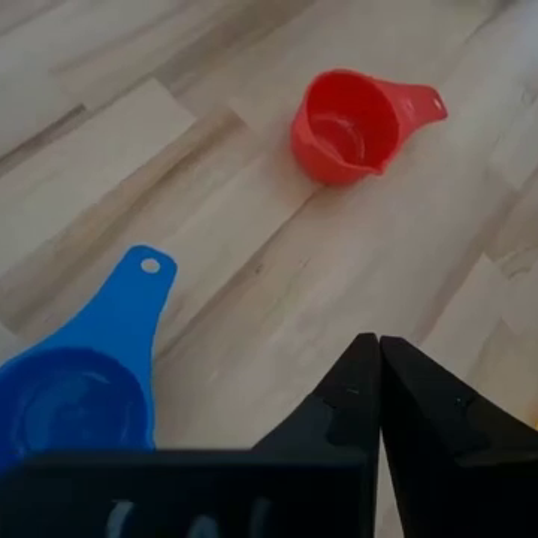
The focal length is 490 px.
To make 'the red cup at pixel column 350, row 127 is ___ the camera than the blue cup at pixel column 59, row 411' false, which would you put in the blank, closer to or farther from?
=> Closer to
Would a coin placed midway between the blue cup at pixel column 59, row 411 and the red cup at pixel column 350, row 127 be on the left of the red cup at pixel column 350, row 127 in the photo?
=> Yes
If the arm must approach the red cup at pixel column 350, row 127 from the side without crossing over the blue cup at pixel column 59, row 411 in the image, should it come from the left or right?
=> Right
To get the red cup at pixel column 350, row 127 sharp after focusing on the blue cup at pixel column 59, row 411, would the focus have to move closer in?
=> No
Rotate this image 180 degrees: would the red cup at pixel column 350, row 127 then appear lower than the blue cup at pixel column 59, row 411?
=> Yes
